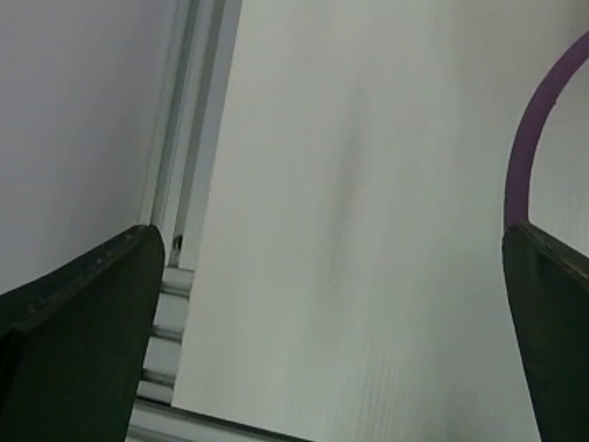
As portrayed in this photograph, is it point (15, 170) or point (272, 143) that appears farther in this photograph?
point (272, 143)

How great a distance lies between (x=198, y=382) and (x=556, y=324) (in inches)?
13.01

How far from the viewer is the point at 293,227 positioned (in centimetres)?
40.4

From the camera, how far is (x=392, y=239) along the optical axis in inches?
15.02

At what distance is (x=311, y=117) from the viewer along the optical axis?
1.333ft

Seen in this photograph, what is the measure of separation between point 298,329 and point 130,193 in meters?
0.168

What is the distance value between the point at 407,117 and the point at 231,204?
0.414 ft

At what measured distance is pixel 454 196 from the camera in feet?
1.216

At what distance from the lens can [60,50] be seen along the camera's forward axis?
1.285 ft

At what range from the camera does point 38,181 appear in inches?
15.59

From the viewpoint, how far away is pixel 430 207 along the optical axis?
37.5 centimetres

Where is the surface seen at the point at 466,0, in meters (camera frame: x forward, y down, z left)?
(0.377, -0.135, -0.105)

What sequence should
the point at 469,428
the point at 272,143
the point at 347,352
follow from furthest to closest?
the point at 272,143, the point at 347,352, the point at 469,428

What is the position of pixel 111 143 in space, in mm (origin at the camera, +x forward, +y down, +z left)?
(450, -54, 127)

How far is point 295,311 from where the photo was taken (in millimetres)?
398

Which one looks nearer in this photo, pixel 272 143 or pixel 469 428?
pixel 469 428

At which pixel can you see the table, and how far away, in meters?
[367, 92], 0.395 meters

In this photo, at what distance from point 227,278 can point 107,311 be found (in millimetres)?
299
